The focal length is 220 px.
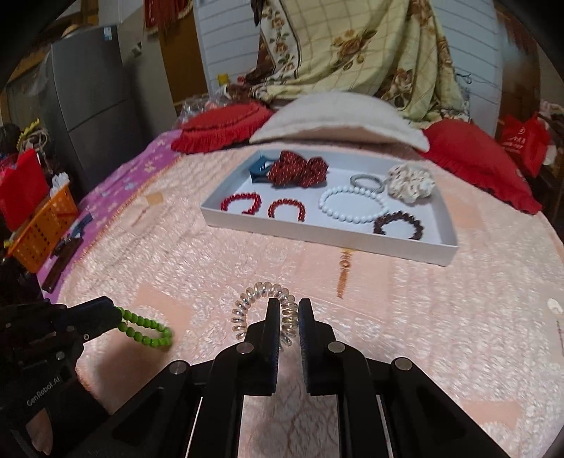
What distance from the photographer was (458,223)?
0.251 metres

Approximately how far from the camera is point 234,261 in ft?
0.818

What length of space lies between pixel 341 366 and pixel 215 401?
0.146 ft

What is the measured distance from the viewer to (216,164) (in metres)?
0.453

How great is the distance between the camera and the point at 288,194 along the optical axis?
331mm

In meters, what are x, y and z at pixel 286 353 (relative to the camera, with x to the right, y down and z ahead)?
(0.002, 0.088, 0.171)

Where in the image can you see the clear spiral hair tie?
[247,303]

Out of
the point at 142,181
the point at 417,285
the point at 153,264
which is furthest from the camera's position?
the point at 142,181

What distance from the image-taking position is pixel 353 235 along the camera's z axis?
0.226 m

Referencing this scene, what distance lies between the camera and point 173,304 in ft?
0.707

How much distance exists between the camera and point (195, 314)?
0.206 m

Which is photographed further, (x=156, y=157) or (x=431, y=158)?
(x=156, y=157)

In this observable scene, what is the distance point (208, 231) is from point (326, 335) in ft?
0.814

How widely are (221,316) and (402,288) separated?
0.187 m

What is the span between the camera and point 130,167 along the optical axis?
0.609 meters

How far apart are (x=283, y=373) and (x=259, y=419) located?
0.045 m

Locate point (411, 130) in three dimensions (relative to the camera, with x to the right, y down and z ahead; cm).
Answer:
(27.5, -25.9, 35.8)

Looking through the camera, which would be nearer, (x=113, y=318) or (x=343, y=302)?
(x=113, y=318)
